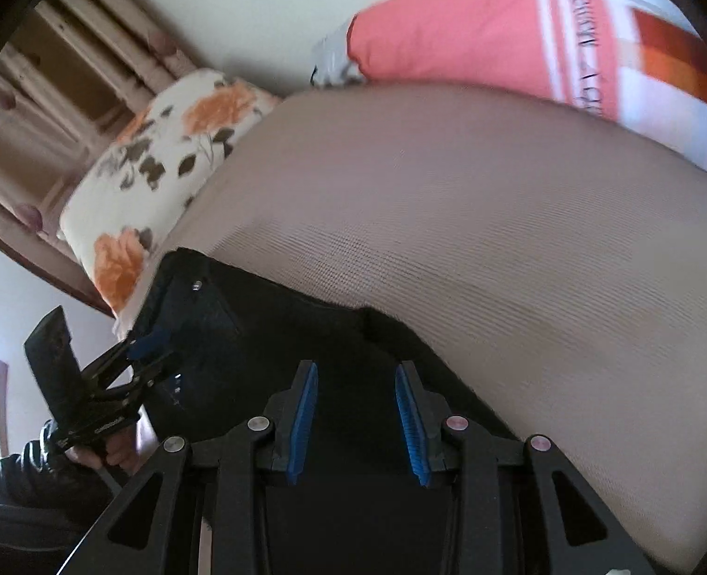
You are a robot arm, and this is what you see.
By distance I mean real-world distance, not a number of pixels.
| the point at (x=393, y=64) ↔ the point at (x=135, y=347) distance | 473mm |
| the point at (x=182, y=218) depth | 476mm |
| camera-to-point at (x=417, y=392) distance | 91mm |
